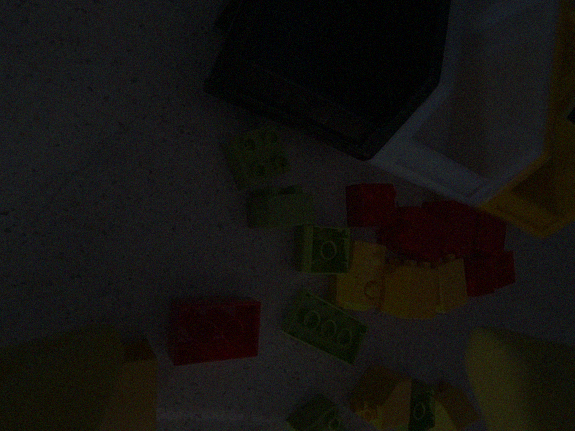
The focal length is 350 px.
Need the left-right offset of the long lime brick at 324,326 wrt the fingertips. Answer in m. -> 0.023m right
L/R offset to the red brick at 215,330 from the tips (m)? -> 0.043m left
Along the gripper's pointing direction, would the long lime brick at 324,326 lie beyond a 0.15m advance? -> nope
